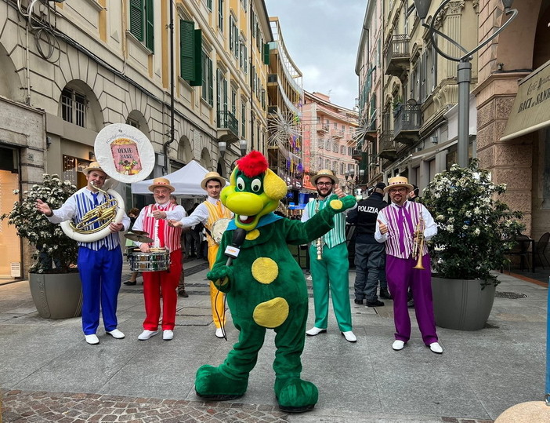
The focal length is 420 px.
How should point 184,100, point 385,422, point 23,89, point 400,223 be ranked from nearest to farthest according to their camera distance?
1. point 385,422
2. point 400,223
3. point 23,89
4. point 184,100

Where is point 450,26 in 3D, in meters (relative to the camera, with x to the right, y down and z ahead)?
(5.32, -5.62, 12.85)

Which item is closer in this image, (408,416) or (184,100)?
(408,416)

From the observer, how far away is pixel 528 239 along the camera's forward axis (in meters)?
9.27

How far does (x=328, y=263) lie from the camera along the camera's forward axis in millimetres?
4805

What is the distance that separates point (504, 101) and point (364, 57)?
35.1m

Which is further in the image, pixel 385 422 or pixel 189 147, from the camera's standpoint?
pixel 189 147

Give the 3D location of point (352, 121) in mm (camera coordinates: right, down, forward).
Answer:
(7656, -8938, 41969)

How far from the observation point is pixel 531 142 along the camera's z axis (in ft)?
31.9

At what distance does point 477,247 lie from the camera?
195 inches

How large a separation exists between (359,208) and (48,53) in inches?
268

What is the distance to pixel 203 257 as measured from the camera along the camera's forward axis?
12.5 m

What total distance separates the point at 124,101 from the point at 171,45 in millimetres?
4135

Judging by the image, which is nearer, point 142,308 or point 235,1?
point 142,308

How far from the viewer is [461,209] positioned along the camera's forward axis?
4.98 meters

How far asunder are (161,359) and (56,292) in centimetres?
210

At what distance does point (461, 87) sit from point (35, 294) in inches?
281

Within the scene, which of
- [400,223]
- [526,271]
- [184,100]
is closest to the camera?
[400,223]

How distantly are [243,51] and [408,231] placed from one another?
2642cm

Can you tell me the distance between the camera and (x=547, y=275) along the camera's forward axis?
904 centimetres

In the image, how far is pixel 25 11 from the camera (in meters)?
7.77

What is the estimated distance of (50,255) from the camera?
5.38m

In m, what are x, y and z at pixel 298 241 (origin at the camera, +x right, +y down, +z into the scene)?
(0.18, 0.23, 3.26)
